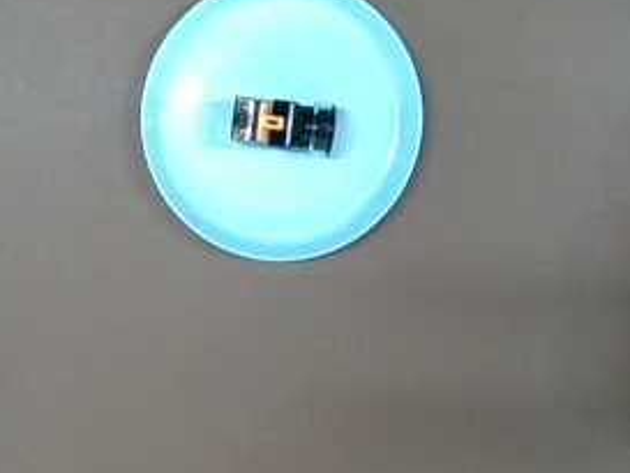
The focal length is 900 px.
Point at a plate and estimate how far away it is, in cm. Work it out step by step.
Location: (287, 224)
Edges: (139, 118), (423, 118)
Size in pixels = 423 − 139 = 284 px
True size ≈ 18.8 cm
Depth = focal length × true size ÷ size in pixels = 900 × 18.8 ÷ 284 = 59.6 cm
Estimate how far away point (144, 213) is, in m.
0.620
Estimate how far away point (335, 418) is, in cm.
63.9
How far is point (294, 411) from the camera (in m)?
0.639
